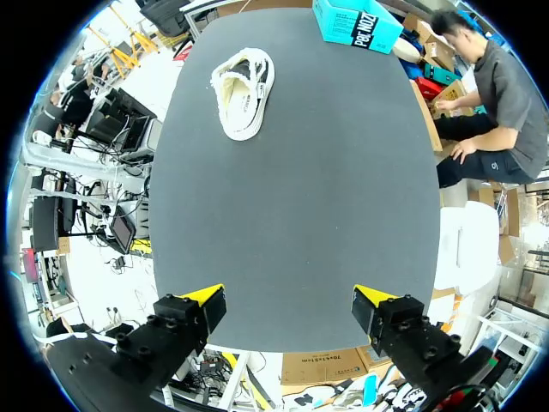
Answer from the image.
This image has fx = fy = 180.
In the real scene, the spot at x=248, y=130 and the spot at x=366, y=283 are separated by 15.4 in, point to point.
The estimated distance from the spot at x=253, y=224 to the spot at x=369, y=147 is 11.3 in.
The estimated depth of the spot at x=293, y=340 from the camera is 13.0 in.
In the real scene, the spot at x=220, y=182 and the spot at x=184, y=101 are separated by 10.6 in, point to point.
The spot at x=369, y=147 has a depth from the camera of 13.0 in.
The range from the camera to the spot at x=220, y=182 is 13.2 in.
The spot at x=253, y=224 has a depth from the camera of 13.1 in.
